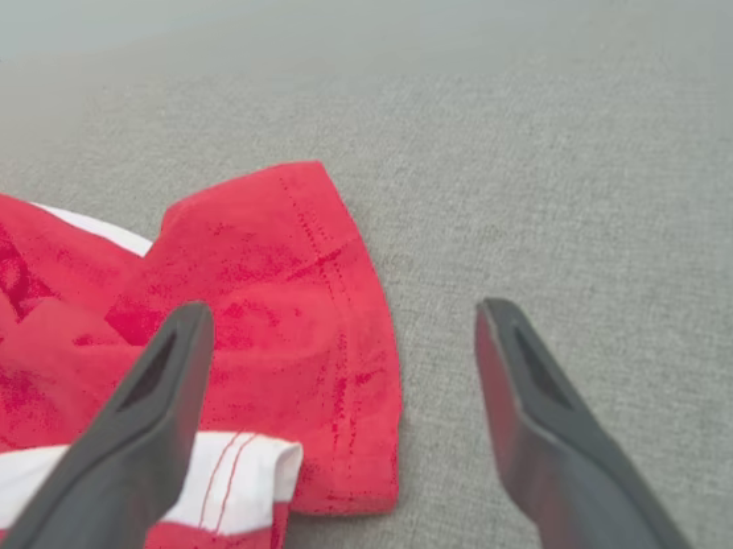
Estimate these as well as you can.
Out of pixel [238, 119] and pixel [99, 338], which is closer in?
Pixel [99, 338], it seems.
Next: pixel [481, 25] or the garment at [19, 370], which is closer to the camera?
The garment at [19, 370] is closest.
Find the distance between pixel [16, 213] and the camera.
That's 28.4 centimeters.
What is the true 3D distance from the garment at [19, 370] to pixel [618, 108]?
approx 25.0 centimeters
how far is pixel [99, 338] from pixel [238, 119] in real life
17.2 centimeters or so.
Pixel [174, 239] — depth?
Depth: 23.4 centimeters.
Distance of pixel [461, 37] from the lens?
Maybe 35.8 centimeters.
